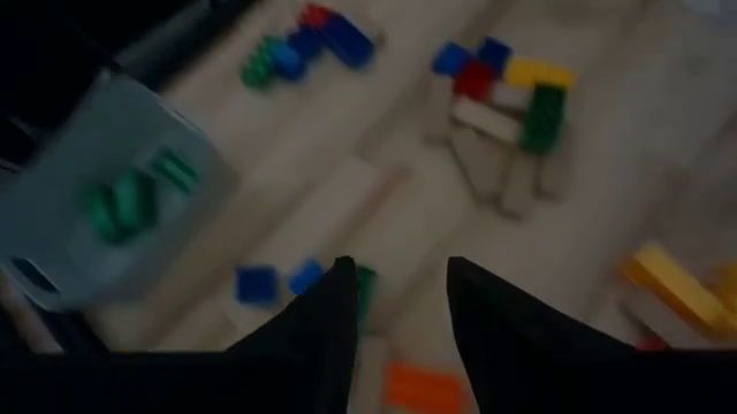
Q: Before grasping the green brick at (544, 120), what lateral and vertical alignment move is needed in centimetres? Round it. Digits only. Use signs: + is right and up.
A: (15, 2)
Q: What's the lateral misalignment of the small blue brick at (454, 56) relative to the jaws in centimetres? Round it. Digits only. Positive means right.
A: 8
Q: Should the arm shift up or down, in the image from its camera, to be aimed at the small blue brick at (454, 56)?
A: up
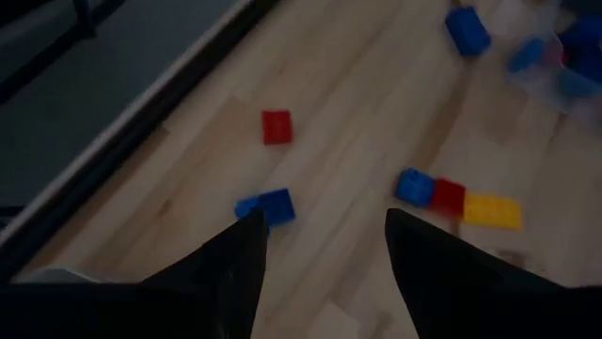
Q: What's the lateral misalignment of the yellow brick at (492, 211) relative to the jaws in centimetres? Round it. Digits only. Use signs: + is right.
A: 19
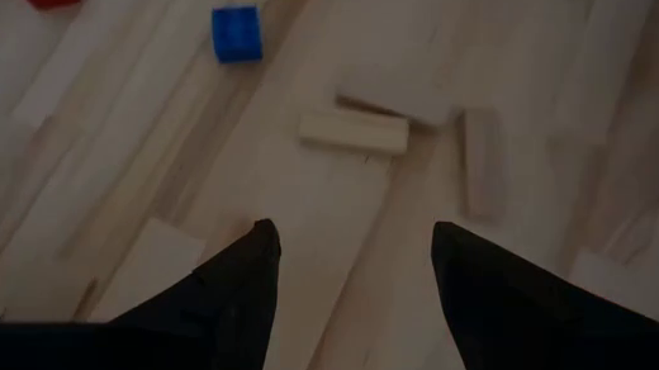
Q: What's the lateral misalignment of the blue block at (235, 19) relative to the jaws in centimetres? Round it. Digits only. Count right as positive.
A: -7
